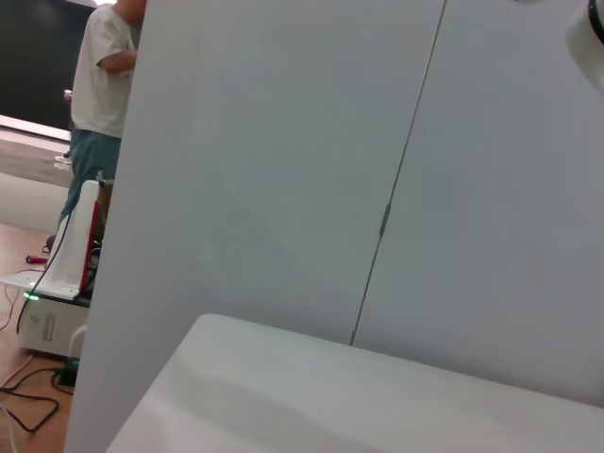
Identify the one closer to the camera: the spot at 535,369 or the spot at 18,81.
The spot at 535,369.
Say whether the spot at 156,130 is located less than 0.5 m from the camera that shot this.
No.
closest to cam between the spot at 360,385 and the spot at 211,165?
The spot at 360,385.
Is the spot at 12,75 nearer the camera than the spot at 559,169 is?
No.
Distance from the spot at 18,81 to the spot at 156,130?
~3.548 m.
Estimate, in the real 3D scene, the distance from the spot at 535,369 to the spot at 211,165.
~0.526 m.
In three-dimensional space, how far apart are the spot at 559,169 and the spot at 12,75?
~3.900 m.
